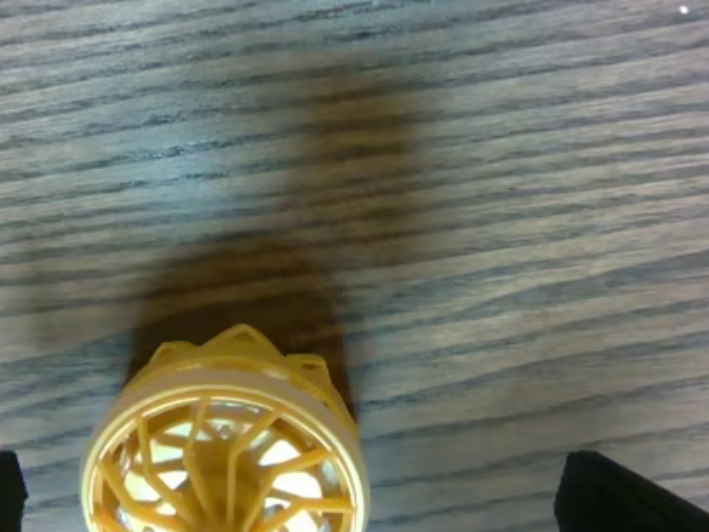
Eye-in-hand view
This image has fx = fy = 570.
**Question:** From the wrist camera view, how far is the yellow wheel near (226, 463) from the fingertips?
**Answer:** 10 mm.

